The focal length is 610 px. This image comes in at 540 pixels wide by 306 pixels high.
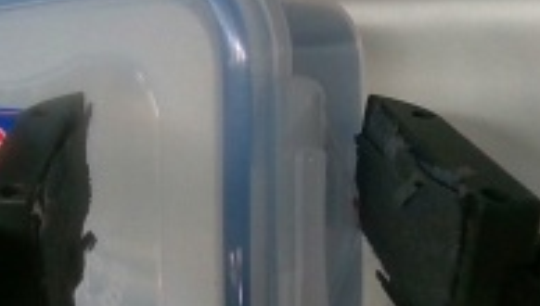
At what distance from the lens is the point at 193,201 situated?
80mm

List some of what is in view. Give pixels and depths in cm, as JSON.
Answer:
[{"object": "container", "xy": [173, 62], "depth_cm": 8.0}]

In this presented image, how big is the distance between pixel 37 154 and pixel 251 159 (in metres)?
0.028

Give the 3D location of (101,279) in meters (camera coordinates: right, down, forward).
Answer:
(-0.026, 0.019, 0.091)

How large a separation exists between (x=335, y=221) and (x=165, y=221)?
0.034 metres

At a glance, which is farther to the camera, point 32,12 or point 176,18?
point 32,12

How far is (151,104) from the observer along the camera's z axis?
83mm

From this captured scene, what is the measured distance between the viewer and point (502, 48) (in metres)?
0.146

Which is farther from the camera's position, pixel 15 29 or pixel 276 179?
pixel 15 29

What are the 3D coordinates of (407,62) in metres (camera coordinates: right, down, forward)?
(0.033, -0.022, 0.156)

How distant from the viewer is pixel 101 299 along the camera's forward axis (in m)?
0.091

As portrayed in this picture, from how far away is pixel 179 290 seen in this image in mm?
82

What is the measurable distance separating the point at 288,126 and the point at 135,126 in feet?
0.075

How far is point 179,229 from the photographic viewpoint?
8.2 cm

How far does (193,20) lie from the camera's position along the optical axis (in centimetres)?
7.8

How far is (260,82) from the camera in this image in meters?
0.073

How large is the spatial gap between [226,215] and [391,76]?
91 millimetres
